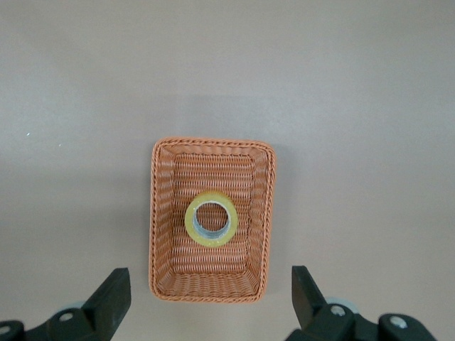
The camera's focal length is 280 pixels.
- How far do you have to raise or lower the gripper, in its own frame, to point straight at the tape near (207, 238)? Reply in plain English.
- The up/down offset of the tape near (207, 238) from the tool axis, in the gripper's frame, is 13 cm down.
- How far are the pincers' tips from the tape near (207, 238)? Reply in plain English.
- The straight-line distance between the gripper tips and the tape near (207, 238) is 43 cm.
